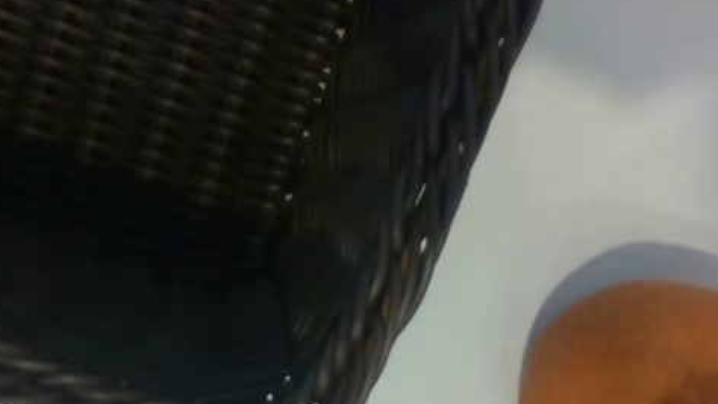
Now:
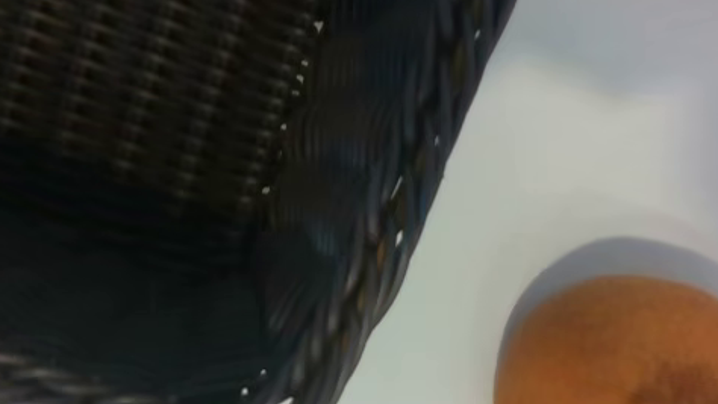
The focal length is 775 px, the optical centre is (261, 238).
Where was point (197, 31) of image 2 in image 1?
[220, 39]
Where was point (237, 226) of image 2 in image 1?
[260, 232]
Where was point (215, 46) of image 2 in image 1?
[238, 54]
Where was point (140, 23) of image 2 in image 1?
[163, 32]
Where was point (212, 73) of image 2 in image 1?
[235, 81]
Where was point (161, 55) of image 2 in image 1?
[184, 63]
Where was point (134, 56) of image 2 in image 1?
[157, 65]
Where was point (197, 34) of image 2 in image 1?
[220, 42]
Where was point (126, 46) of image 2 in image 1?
[150, 55]
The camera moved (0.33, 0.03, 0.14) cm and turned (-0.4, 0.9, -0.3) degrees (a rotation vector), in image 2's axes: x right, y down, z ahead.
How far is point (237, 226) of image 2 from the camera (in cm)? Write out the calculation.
In image 1: (260, 232)
Lens distortion: small
Without the rotation = (260, 232) rotated by (0.4, -0.9, 0.3) degrees = (248, 227)
Disparity in x = 248 - 237 = 11 px
Pixels from centre = 248 - 261 = -13 px
Depth = (focal length * move right - pixels from centre * move ahead) / disparity = (775 * 0.33 - (-13) * 0.14) / 11 = (255.75 - (-1.82)) / 11 = 257.57 / 11 = 23.4 cm
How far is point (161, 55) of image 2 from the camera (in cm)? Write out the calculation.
In image 1: (184, 63)
Lens distortion: small
Without the rotation = (184, 63) rotated by (0.4, -0.9, 0.3) degrees = (172, 57)
Disparity in x = 172 - 161 = 11 px
Pixels from centre = 172 - 261 = -89 px
Depth = (focal length * move right - pixels from centre * move ahead) / disparity = (775 * 0.33 - (-89) * 0.14) / 11 = (255.75 - (-12.46)) / 11 = 268.21 / 11 = 24.4 cm
